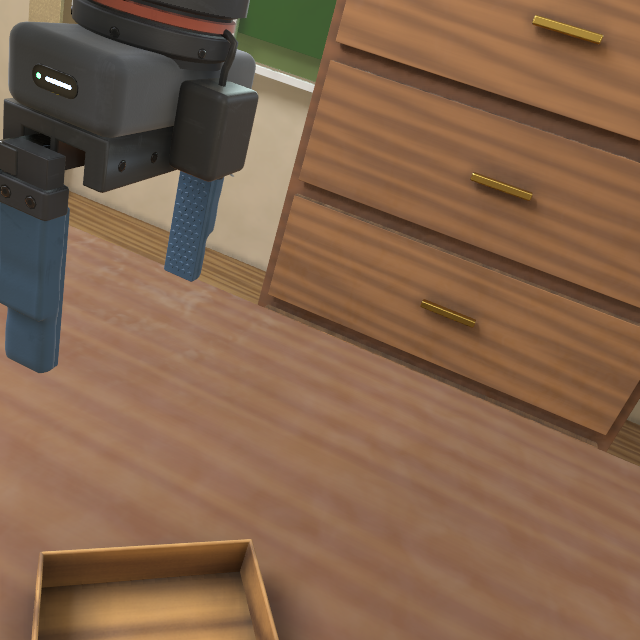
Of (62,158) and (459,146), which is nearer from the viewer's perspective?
(62,158)

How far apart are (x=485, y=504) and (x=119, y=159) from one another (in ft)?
1.82

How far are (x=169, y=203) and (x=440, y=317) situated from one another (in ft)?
6.00

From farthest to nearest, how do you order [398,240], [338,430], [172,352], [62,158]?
[398,240], [172,352], [338,430], [62,158]

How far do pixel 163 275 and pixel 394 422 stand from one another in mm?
411

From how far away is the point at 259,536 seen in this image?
1.731 feet

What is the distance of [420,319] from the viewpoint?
1.57 meters

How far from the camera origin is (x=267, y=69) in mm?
2435

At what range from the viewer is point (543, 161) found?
134.7 centimetres

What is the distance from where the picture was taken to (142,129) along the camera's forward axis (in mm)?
231

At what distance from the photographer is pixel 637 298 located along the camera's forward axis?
4.537 feet

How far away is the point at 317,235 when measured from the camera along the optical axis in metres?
1.58

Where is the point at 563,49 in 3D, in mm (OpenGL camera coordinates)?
(501, 556, -1261)

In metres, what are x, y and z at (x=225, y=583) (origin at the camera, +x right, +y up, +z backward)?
(-0.073, -0.203, -0.473)

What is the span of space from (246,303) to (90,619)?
1.769ft

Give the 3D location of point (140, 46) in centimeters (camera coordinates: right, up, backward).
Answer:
(-6.6, 10.1, -22.6)

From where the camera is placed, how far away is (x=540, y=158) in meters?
1.35

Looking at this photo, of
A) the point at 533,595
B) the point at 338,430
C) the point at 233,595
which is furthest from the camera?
the point at 338,430

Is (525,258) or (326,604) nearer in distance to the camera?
(326,604)

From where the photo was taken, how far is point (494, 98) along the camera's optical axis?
4.455ft

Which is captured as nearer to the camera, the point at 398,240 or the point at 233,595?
the point at 233,595

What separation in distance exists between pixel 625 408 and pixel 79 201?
259.7cm

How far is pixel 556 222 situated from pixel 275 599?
115.5 centimetres
